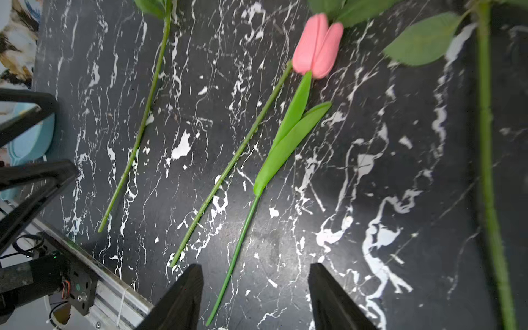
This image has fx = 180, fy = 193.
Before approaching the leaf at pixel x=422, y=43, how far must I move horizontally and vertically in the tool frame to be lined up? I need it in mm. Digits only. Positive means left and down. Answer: -134, -106
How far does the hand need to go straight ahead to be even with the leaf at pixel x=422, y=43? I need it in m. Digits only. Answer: 0.122
